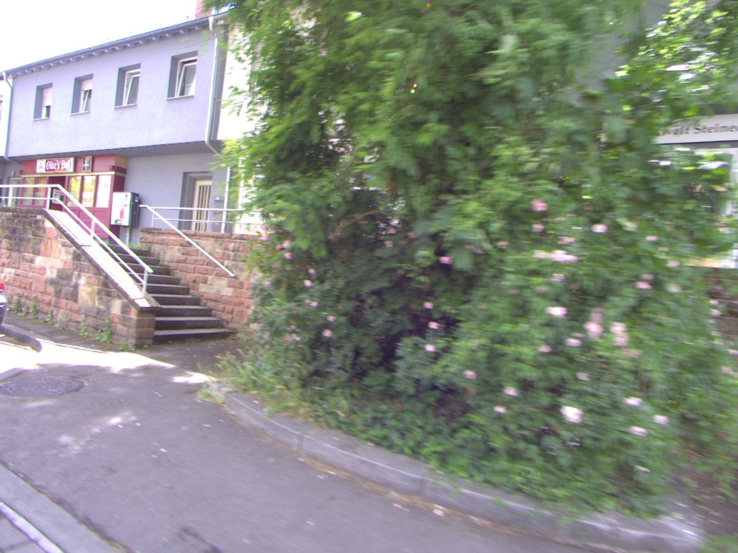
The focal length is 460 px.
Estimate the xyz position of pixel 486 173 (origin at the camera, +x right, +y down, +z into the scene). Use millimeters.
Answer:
(805, -680, 3210)

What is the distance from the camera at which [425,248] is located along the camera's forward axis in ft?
10.2

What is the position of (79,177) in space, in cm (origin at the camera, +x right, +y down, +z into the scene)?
(-1034, -341, 1577)

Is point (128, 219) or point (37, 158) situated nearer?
point (128, 219)

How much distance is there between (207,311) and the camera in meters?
8.33

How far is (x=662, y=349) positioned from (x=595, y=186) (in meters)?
1.08

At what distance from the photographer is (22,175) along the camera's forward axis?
1739 cm

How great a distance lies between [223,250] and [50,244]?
2.89 meters

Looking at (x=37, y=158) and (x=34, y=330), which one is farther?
(x=37, y=158)

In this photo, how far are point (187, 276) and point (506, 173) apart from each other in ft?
24.3

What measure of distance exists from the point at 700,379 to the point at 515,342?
4.71ft

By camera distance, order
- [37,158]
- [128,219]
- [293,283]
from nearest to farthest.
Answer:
[293,283], [128,219], [37,158]

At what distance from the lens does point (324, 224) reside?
147 inches

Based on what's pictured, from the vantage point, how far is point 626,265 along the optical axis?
9.53ft

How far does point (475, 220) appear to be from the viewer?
9.47ft

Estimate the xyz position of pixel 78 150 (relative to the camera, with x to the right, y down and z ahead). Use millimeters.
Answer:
(-9776, -4071, 14854)

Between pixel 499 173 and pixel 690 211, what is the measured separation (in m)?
1.48

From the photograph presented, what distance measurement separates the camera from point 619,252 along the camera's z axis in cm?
295

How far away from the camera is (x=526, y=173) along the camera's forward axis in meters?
2.66

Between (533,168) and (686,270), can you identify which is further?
(686,270)

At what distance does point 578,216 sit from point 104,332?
6361mm

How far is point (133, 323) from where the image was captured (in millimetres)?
6300

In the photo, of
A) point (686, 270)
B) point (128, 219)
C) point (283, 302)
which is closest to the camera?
point (686, 270)
